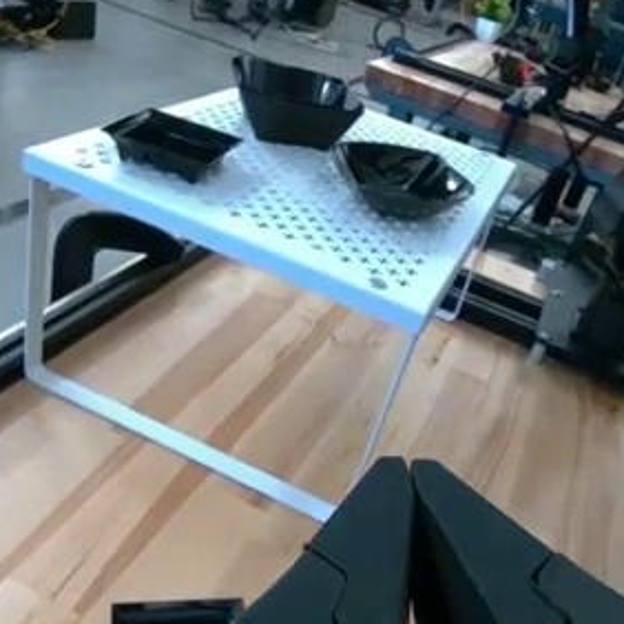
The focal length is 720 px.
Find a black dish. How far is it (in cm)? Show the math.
Location: (162, 142)
Opposite edges: (110, 124), (219, 161)
Span in pixels = √((219 - 110)² + (161 - 124)²) = 115 px
Actual span ≈ 6.4 cm
Depth = focal length · actual span / span in pixels = 720 · 6.4 / 115 = 40.1 cm
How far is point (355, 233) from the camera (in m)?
0.400
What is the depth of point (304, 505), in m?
0.434
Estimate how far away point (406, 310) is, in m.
0.345
